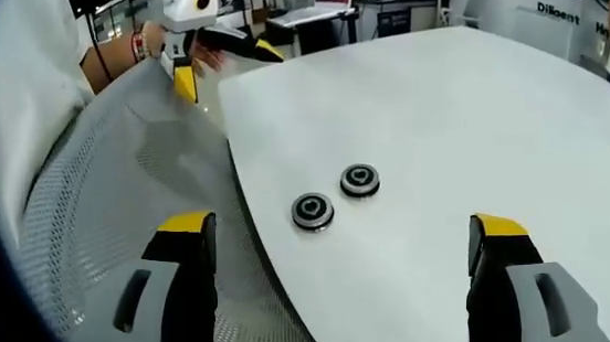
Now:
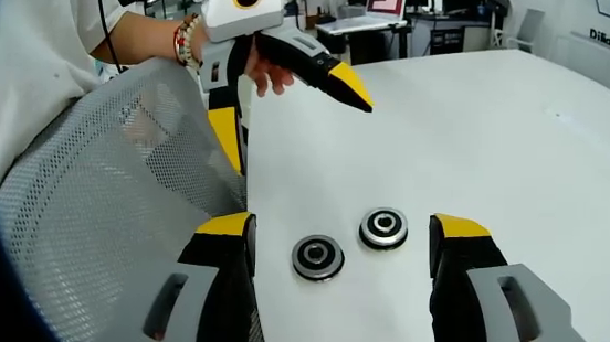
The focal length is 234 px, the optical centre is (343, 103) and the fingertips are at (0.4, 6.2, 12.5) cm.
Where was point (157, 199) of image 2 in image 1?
[162, 186]
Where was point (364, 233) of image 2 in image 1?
[344, 185]
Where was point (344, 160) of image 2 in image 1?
[316, 131]
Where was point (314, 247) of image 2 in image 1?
[309, 202]
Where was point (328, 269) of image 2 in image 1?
[323, 218]
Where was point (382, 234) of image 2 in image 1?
[359, 184]
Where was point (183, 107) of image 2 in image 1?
[168, 105]
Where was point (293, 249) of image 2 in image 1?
[292, 207]
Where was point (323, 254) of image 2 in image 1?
[316, 206]
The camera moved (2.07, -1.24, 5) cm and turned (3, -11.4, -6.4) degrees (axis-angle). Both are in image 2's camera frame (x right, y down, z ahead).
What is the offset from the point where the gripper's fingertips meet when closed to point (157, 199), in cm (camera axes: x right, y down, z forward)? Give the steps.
Same point in image 1: (162, 186)
Lens distortion: too large to triangulate
Depth: about 16.1 cm
Right of the camera: about -18.1 cm
Down from the camera: about 9.4 cm
From the fingertips = (right, down, depth) - fingertips = (-18.1, 9.4, 16.1) - (0.4, 6.2, 12.5) = (-18.5, 3.2, 3.6) cm
Between the fingers? no
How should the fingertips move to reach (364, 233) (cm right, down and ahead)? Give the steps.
Same point in image 1: (344, 185)
Lens distortion: too large to triangulate
Depth: about 18.2 cm
Right of the camera: about 1.8 cm
Down from the camera: about 11.4 cm
From the fingertips = (right, down, depth) - fingertips = (1.8, 11.4, 18.2) - (0.4, 6.2, 12.5) = (1.4, 5.2, 5.7) cm
Between the fingers? no
